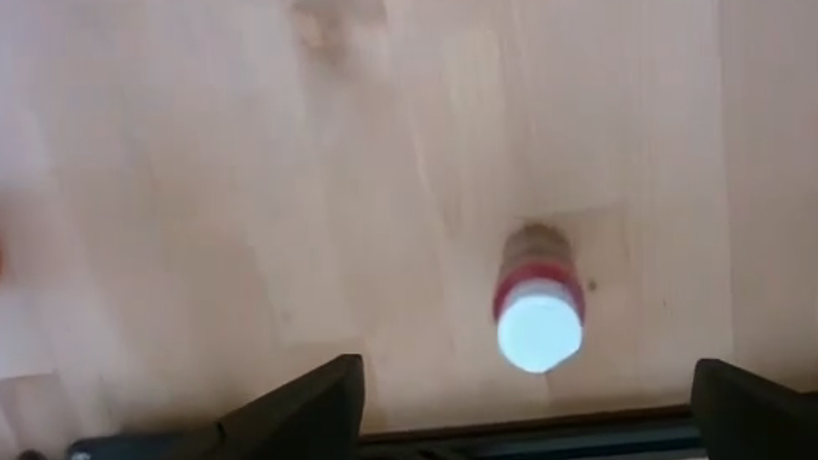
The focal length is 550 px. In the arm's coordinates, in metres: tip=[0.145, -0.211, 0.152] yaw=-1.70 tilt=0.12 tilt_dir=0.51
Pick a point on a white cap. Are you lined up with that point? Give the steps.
White cap: pixel (540, 327)
Where the gripper would land: (524, 289)
Offset right in the picture ≈ 0.005 m
Offset up in the picture ≈ -0.010 m
Picture right, in the arm's axes = (cos(yaw), sin(yaw)) = (cos(-1.70), sin(-1.70)) = (-0.129, -0.992)
Picture up, in the arm's axes = (-sin(yaw), cos(yaw)) = (0.992, -0.129)
Move = offset right × picture right + offset up × picture up = 0.005 × (-0.129, -0.992) + (-0.010) × (0.992, -0.129) = (-0.011, -0.004) m
Target = tip + move = (0.145, -0.211) + (-0.011, -0.004) = (0.134, -0.215) m
Length of the move = √((-0.011)² + (-0.004)²) = 0.012 m
Lined up (within 0.02 m)? 0.012 < 0.02, so yes
